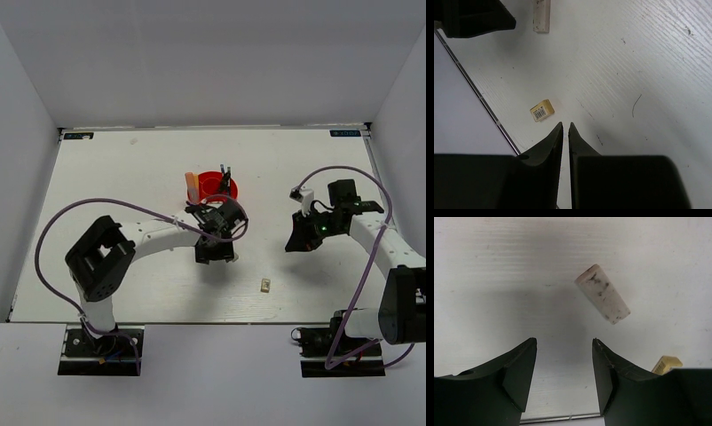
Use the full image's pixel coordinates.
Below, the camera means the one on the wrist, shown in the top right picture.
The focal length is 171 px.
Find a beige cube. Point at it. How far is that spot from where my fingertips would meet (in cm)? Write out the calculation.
Where the fingertips would meet: pixel (565, 126), depth ≈ 14.9 cm
Beige cube: pixel (541, 109), depth ≈ 25.0 cm
Ahead = object depth - fingertip depth = 25.0 - 14.9 = 10.1 cm
Right of the fingertips ≈ -4.1 cm
Down from the fingertips ≈ -1.2 cm
Distance = √(ahead² + right² + down²) = √(10.1² + (-4.1)² + (-1.2)²) = 11.0 cm
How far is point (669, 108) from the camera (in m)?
0.18
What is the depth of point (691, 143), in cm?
17.8
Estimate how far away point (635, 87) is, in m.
0.19
